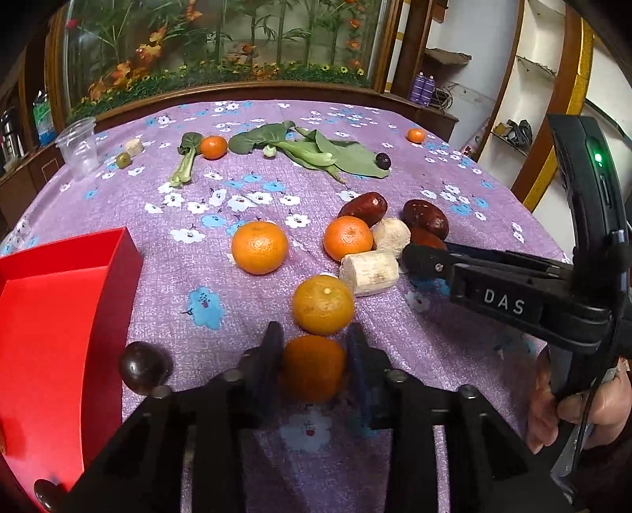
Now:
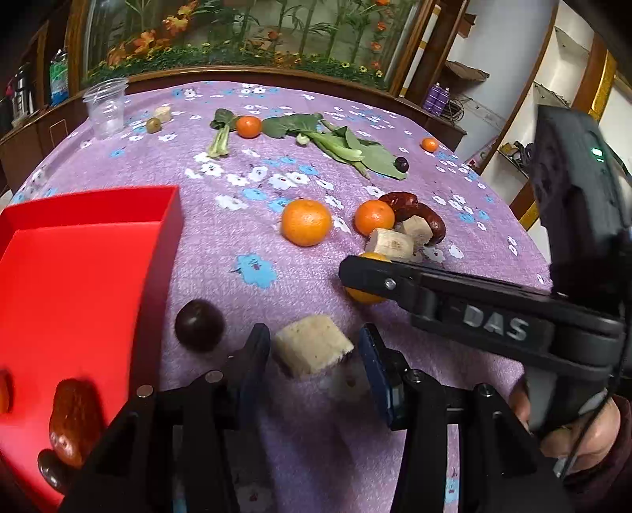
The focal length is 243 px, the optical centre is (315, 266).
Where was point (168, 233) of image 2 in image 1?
[118, 277]
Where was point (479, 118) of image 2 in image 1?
[468, 102]
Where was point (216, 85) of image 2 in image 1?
[189, 107]
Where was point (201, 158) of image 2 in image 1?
[164, 189]
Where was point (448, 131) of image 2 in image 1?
[439, 120]
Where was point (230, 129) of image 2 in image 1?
[195, 153]
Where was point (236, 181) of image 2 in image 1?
[195, 209]
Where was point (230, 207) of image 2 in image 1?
[183, 240]
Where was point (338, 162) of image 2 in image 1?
[309, 169]
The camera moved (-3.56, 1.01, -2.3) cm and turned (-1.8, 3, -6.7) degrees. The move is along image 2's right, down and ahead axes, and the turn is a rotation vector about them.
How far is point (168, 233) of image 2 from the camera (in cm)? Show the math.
Same point in image 1: (118, 277)
Lens distortion: too large to triangulate
Depth by eye ~ 12.6 cm
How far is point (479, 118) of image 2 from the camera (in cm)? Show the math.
Same point in image 1: (468, 102)
Lens distortion: too large to triangulate
Depth by eye ~ 114.2 cm
